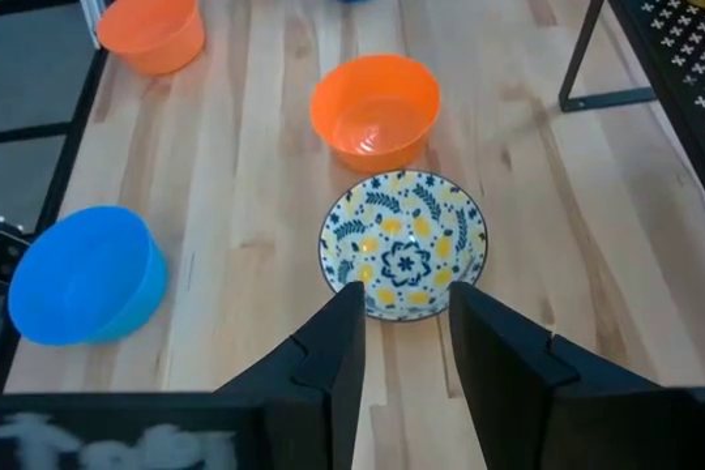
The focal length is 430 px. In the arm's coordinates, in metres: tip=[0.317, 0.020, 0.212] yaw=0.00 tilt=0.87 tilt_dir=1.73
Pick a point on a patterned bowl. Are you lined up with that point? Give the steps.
Patterned bowl: pixel (402, 230)
Where the gripper would land, going straight down: (447, 406)
Gap right in the picture ≈ -0.026 m
Gap up in the picture ≈ 0.135 m
Picture right, in the arm's axes = (cos(yaw), sin(yaw)) = (cos(0.00), sin(0.00)) = (1.000, 0.000)
Picture up, in the arm's axes = (-sin(yaw), cos(yaw)) = (0.000, 1.000)
Move = gap right · picture right + gap up · picture up = -0.026 · (1.000, 0.000) + 0.135 · (0.000, 1.000) = (-0.026, 0.135) m
New position = tip + move = (0.317, 0.020) + (-0.026, 0.135) = (0.291, 0.155) m
Length of the move = √((-0.026)² + 0.135²) = 0.137 m
Lined up (within 0.02 m)? 0.137 ≥ 0.02, so no
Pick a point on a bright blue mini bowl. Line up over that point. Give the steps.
Bright blue mini bowl: pixel (89, 278)
Where the gripper would land, going straight down: (447, 406)
Gap right in the picture ≈ -0.310 m
Gap up in the picture ≈ 0.108 m
Picture right, in the arm's axes = (cos(yaw), sin(yaw)) = (cos(0.00), sin(0.00)) = (1.000, 0.000)
Picture up, in the arm's axes = (-sin(yaw), cos(yaw)) = (0.000, 1.000)
Move = gap right · picture right + gap up · picture up = -0.310 · (1.000, 0.000) + 0.108 · (0.000, 1.000) = (-0.310, 0.108) m
New position = tip + move = (0.317, 0.020) + (-0.310, 0.108) = (0.007, 0.128) m
Length of the move = √((-0.310)² + 0.108²) = 0.328 m
Lined up before moving (within 0.02 m)? 0.328 ≥ 0.02, so no
